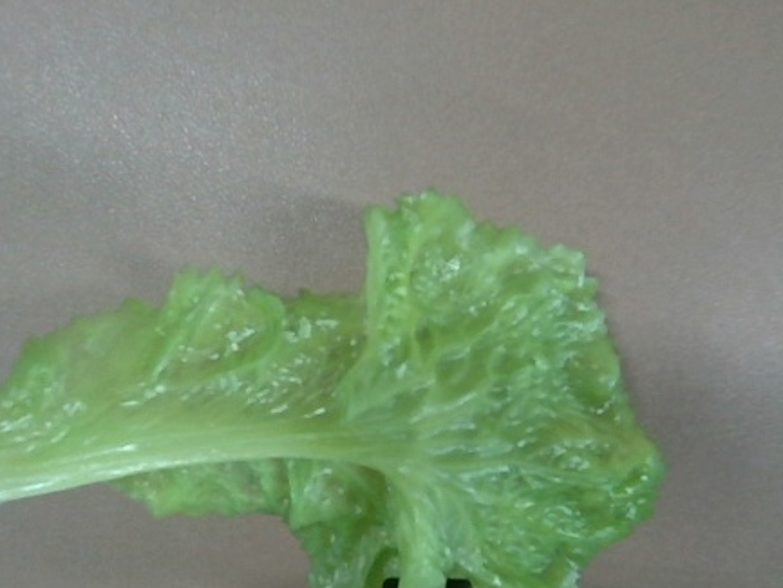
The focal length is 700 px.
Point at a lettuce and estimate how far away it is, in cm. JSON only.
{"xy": [433, 420], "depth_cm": 14.0}
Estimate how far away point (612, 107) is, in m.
0.179
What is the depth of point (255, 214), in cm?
17.7
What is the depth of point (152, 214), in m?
0.176
